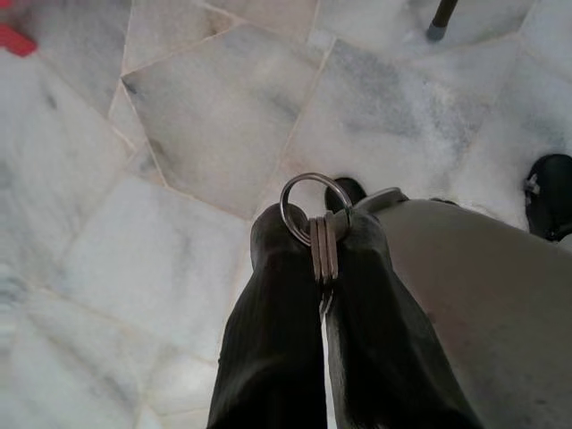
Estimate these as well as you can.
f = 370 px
What's the distance to the pale marble floor at pixel [179, 133] from the camera position? I need it in metres. Answer: 0.689 meters
Give the depth of the point at [67, 108] relative to the camera. I need it in metres. Answer: 0.751 meters
Which one is more distant from the lens: the point at [126, 375] or the point at [422, 127]? Answer: The point at [126, 375]
What's the z-distance of the point at [503, 71] from the camera? I need it in metres. Answer: 0.558 meters
Find the depth of the point at [103, 242]. I need it in metres. Answer: 0.768 meters
how far is it the point at [103, 242] to the point at [67, 108]
I need it in metres. Answer: 0.289 meters
Is it the case that the point at [446, 188] lies farther from the camera than the point at [98, 327]? Answer: No
Find the distance between the point at [98, 327] and the pale marble floor at pixel [179, 133]. I need it in metres. Answer: 0.476 meters
